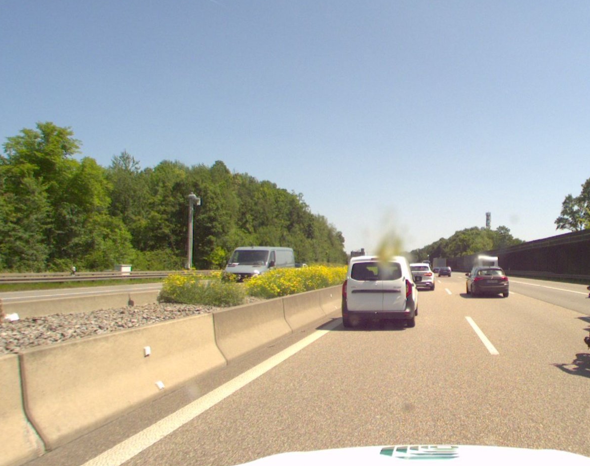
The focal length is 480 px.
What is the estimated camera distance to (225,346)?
8.14m

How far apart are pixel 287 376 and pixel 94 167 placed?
5036 cm

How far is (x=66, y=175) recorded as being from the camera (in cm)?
4956

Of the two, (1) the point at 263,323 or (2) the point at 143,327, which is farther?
(1) the point at 263,323

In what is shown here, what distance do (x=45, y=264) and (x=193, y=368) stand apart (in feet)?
126

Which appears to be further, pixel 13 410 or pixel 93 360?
pixel 93 360

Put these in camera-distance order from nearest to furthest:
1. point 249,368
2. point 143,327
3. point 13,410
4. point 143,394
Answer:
point 13,410, point 143,394, point 143,327, point 249,368

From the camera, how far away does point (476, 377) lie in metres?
6.04

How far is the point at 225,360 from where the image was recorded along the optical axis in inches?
308

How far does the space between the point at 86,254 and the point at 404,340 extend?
46618 mm

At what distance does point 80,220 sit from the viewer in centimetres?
4875

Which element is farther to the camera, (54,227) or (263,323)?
(54,227)

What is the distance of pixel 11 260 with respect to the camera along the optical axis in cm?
4185

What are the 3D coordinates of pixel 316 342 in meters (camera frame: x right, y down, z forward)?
(0.51, 2.24, 10.01)

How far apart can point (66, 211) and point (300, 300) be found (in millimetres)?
40456

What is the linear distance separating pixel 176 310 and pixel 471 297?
16315mm

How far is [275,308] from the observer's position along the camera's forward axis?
1077 cm

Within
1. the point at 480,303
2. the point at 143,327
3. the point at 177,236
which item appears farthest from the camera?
the point at 177,236

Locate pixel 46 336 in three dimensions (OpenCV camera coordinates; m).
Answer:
(-2.72, 1.21, 6.35)

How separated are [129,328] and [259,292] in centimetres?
616

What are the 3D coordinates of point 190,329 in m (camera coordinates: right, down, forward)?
(-1.35, 1.35, 7.25)

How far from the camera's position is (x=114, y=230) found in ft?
205

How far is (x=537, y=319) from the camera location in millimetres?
12316
